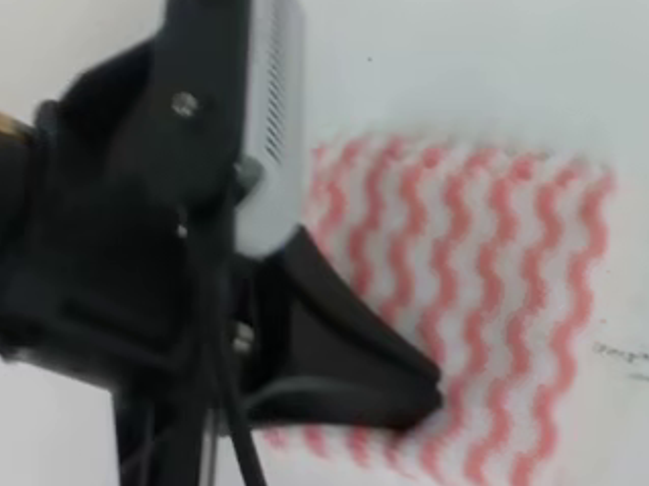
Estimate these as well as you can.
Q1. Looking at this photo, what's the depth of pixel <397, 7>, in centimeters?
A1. Estimated at 43.0 cm.

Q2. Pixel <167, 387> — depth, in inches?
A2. It's 11.4 in away.

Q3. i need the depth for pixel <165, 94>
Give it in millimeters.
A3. Roughly 274 mm from the viewpoint.

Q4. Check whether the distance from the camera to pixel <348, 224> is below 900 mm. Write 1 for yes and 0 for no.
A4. 1

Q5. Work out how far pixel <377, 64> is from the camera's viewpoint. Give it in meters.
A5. About 0.425 m from the camera.

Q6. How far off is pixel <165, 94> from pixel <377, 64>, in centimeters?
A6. I get 16.2 cm.

